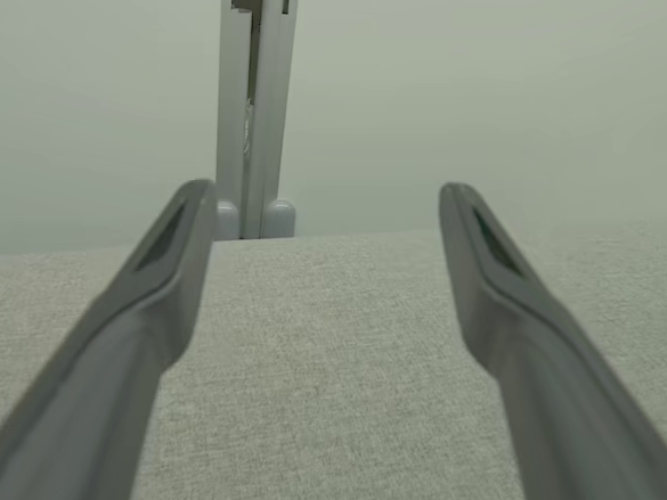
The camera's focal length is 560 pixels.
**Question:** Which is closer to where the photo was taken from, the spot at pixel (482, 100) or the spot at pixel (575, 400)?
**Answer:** The spot at pixel (575, 400)

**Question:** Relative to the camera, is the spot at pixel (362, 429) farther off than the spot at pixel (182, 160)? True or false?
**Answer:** False

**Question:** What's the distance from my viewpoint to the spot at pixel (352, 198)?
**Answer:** 71.5 centimetres

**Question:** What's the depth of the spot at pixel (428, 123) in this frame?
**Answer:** 68.8 centimetres

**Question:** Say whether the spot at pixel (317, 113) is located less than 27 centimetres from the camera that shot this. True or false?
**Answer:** False

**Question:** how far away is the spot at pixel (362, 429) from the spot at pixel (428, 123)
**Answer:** 51.9 centimetres

